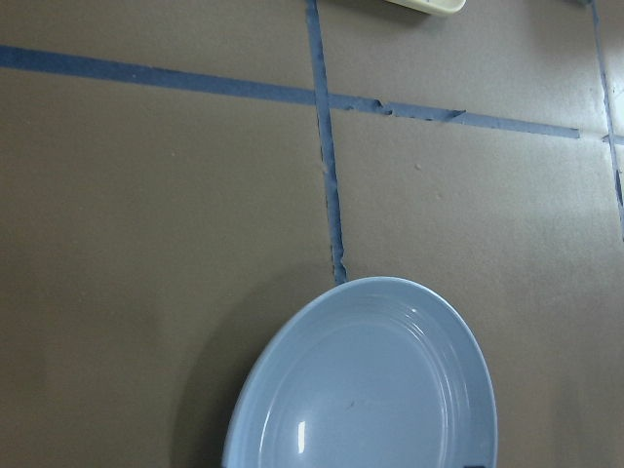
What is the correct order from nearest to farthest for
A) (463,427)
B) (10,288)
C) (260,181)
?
(10,288)
(260,181)
(463,427)

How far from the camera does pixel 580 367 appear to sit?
0.427 m

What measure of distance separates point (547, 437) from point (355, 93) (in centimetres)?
33.0

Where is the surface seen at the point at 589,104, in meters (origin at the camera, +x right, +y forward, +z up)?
(0.297, 0.484, 0.141)

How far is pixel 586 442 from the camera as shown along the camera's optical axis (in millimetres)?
420

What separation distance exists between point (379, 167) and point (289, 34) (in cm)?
10.4

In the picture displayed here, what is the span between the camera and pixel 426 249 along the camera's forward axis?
33.0cm

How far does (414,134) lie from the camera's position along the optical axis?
33.4 centimetres

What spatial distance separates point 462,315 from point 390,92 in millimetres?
175

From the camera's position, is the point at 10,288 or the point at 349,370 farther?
the point at 349,370

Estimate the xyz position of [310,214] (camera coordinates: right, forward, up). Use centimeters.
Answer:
(-0.1, 27.9, 1.4)

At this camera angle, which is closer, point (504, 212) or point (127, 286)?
point (127, 286)

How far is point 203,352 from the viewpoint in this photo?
0.234 m

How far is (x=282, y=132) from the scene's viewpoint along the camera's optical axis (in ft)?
0.895

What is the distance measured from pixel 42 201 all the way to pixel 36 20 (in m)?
0.084

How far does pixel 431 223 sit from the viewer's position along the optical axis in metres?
0.336

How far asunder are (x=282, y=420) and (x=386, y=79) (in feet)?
0.776

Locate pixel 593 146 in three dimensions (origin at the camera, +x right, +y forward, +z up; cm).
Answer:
(29.8, 48.0, 9.6)

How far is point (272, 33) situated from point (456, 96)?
166 millimetres

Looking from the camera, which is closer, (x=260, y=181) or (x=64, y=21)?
(x=64, y=21)

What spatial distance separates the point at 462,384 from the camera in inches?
12.53

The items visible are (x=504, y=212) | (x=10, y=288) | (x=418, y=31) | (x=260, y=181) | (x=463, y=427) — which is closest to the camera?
(x=10, y=288)

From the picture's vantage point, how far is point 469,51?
37.9cm
